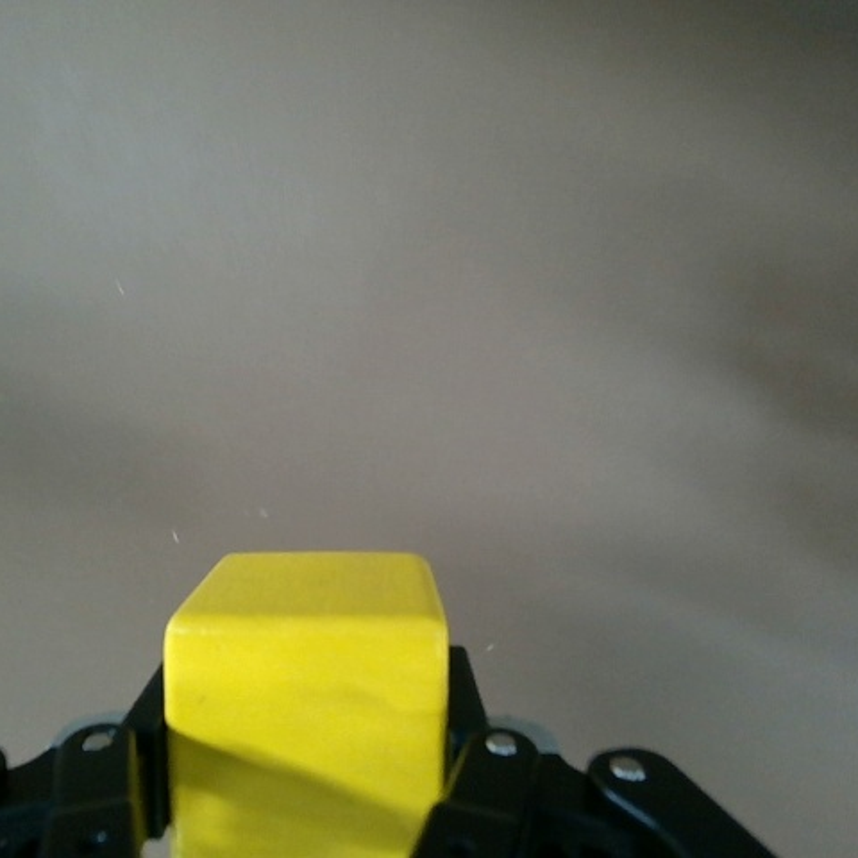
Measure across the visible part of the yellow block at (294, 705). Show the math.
Actual size ≈ 4.9 cm
Endpoints: (167, 705), (445, 705)
Size in the image = 445 - 167 = 278 px
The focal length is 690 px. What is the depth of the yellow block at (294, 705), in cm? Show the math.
Depth = focal length * actual size / size in the image = 690 * 4.9 / 278 = 12.2 cm
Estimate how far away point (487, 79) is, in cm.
35.6
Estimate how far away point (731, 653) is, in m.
0.387
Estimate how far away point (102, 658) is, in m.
0.407
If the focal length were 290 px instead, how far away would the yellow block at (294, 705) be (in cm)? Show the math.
Depth = focal length * actual size / size in the image = 290 * 4.9 / 278 = 5.1 cm
